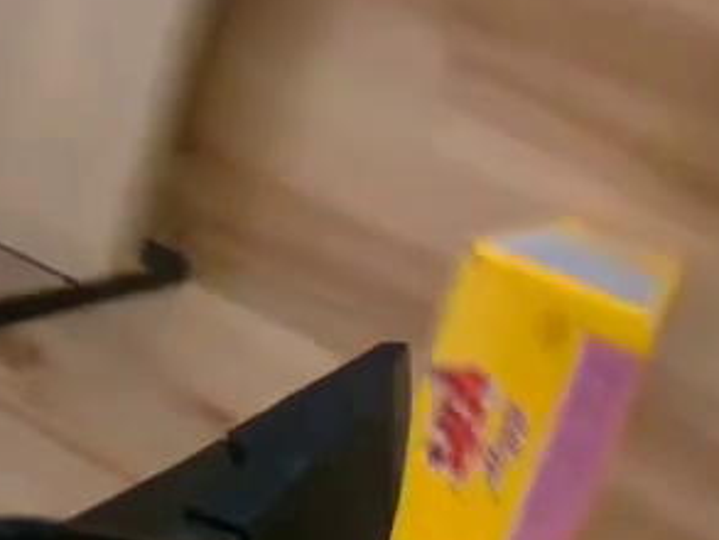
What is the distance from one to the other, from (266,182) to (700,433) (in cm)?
18.8

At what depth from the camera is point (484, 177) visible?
285 mm

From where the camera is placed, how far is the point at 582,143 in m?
0.268

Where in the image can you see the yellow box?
(523, 408)

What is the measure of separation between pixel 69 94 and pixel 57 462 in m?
0.171

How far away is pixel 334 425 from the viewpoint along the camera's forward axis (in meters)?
0.080

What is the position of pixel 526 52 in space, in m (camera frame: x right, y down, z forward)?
(0.059, -0.077, 0.273)

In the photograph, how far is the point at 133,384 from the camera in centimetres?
36.4

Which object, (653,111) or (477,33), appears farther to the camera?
(477,33)

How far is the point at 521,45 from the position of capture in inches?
10.76

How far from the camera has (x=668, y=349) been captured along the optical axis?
263 millimetres

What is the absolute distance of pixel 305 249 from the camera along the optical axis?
0.320 meters

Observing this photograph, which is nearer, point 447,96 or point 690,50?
point 690,50

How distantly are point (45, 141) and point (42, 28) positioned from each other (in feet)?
0.130

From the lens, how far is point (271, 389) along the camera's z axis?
335 millimetres

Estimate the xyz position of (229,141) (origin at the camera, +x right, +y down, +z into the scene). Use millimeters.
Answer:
(-49, -51, 329)

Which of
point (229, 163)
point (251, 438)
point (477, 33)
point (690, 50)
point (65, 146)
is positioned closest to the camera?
point (251, 438)

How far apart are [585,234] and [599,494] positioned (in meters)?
0.094
